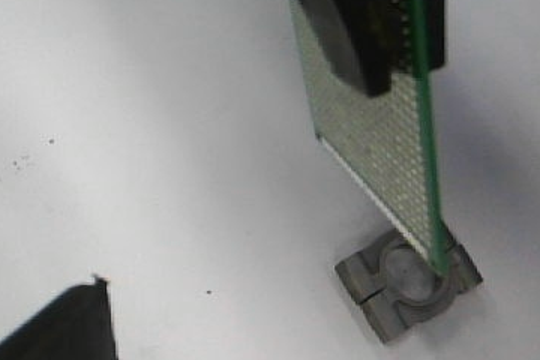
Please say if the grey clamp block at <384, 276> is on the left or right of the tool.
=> Going by the photo, right.
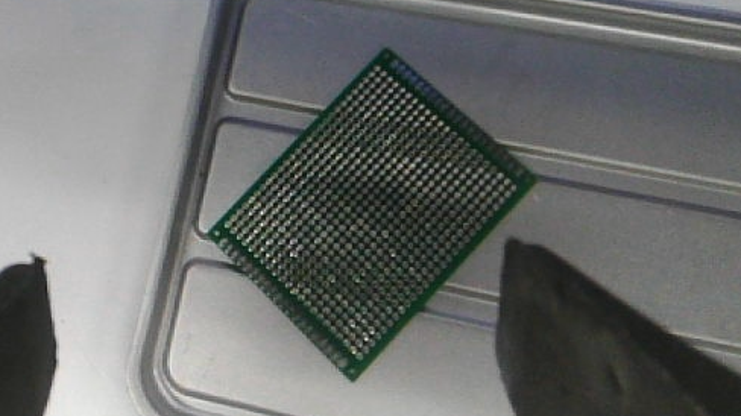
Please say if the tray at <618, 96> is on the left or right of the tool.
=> Going by the photo, right.
